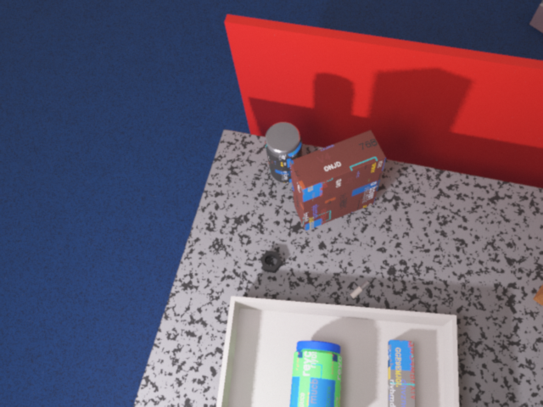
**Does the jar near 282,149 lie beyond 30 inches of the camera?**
Yep

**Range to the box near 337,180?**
35.9 inches.

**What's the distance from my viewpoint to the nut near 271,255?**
Its depth is about 41.8 inches.

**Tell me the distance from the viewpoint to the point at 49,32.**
About 91.1 inches.

